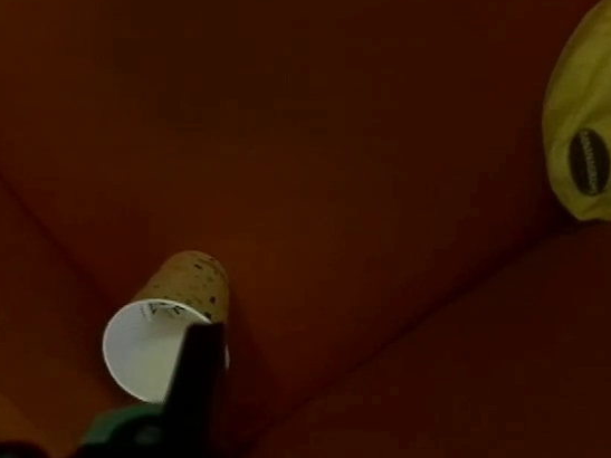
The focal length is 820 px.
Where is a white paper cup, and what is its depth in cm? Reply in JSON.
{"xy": [180, 301], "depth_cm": 55.0}
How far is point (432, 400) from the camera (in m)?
0.621
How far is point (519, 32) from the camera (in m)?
0.621
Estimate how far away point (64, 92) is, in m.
0.619
